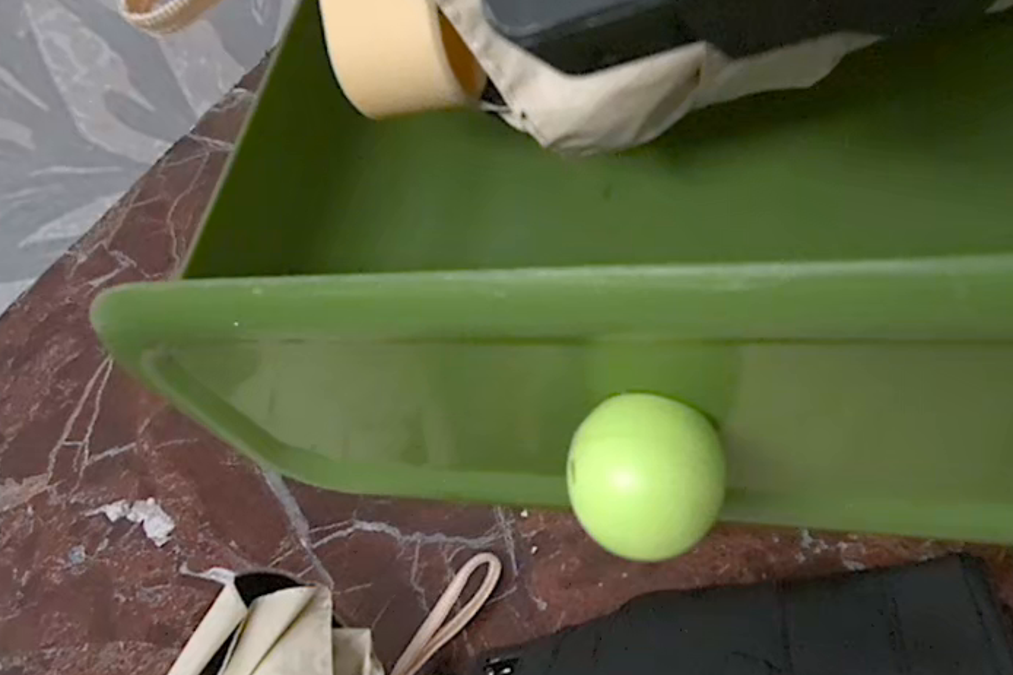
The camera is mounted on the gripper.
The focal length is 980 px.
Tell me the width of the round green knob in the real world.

2.3 cm

